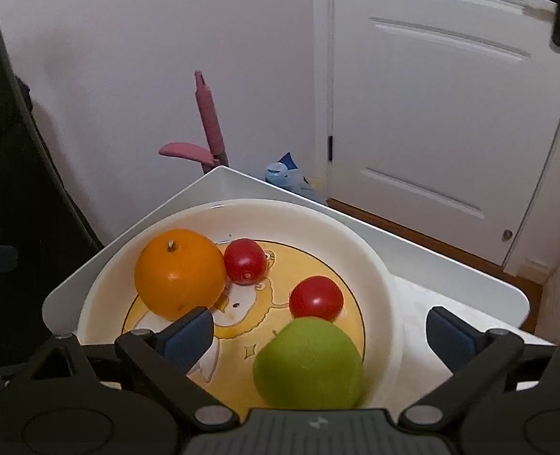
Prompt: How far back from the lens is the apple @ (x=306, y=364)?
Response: Roughly 148 mm.

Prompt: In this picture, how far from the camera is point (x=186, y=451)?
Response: Roughly 47 mm.

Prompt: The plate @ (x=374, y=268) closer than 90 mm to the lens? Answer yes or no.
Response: No.

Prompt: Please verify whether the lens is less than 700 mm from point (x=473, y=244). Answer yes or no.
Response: No.

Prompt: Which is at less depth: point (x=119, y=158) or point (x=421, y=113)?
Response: Point (x=119, y=158).

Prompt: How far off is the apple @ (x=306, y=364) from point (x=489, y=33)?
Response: Roughly 984 mm.

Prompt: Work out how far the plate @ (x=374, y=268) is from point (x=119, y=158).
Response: Roughly 663 mm.

